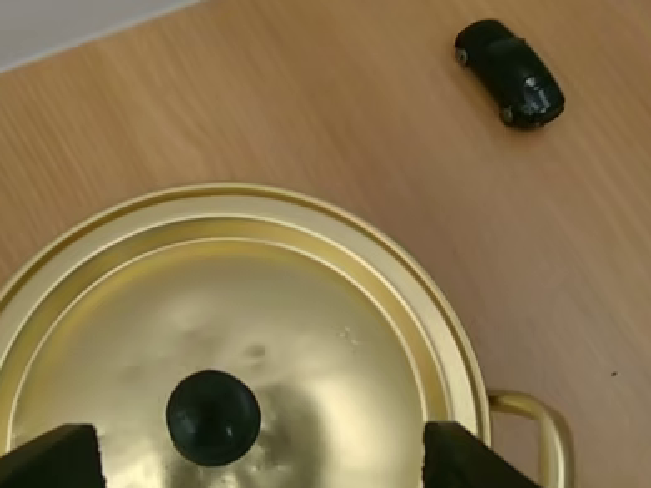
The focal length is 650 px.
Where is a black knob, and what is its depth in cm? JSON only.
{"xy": [213, 417], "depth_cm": 17.6}
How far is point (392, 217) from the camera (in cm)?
31.1
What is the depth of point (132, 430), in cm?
20.1
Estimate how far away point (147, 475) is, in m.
0.196
